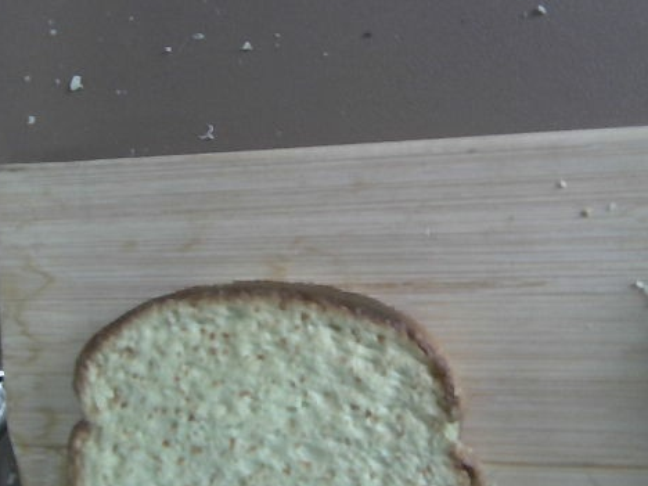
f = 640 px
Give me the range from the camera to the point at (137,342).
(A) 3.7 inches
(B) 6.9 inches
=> B
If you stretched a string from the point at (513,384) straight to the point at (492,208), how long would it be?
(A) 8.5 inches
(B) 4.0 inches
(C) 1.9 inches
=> C
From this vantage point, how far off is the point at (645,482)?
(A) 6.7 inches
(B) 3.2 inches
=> A
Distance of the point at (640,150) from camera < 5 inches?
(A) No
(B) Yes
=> A
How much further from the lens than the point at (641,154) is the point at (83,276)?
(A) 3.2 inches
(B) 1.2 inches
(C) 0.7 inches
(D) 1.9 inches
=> B
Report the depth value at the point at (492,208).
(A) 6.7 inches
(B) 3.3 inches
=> A
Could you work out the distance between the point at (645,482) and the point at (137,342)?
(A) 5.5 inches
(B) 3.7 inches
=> A
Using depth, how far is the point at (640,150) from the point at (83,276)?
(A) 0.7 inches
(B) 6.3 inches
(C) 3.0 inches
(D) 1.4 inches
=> B
